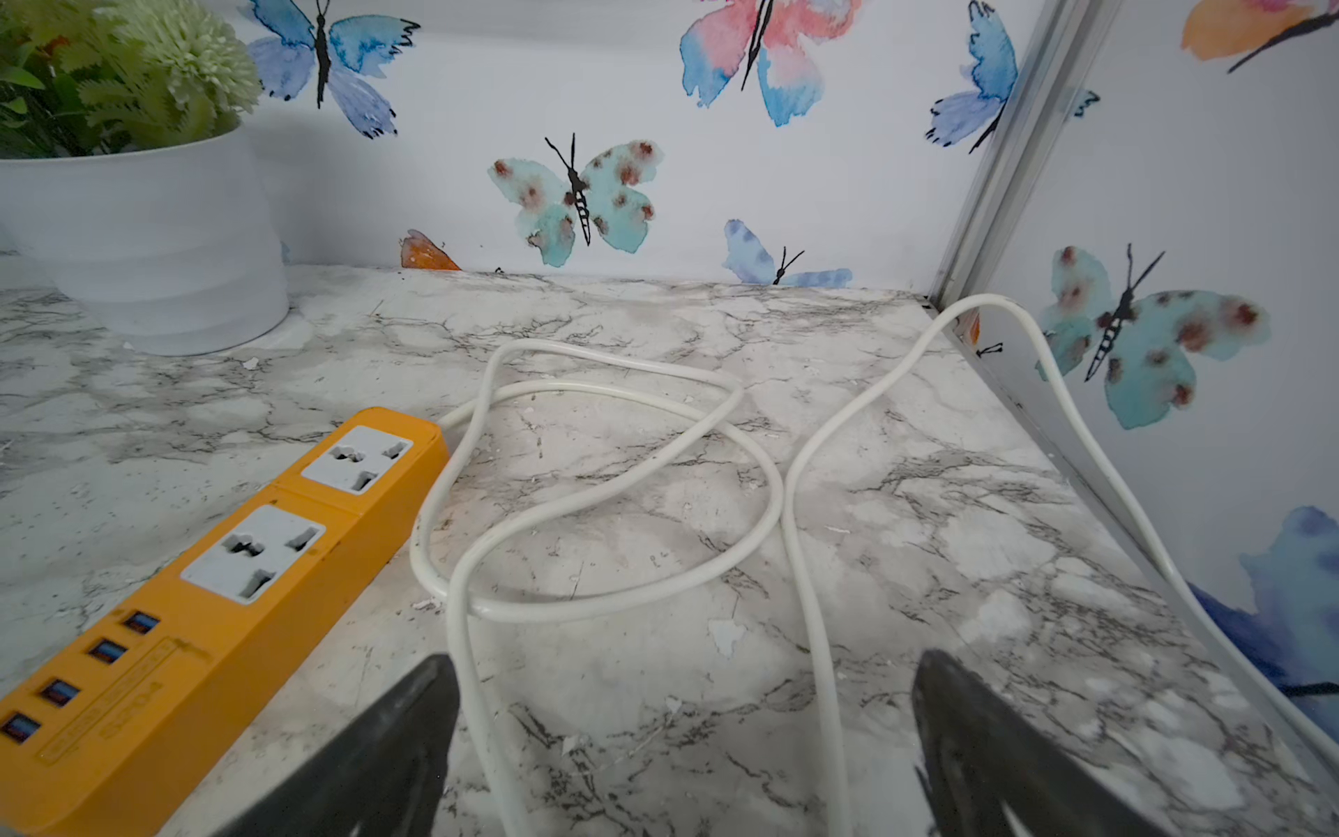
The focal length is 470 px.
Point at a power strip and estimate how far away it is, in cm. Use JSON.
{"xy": [127, 716], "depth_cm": 13.3}
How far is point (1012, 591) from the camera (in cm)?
21.8
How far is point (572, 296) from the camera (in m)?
0.402
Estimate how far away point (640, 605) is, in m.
0.197
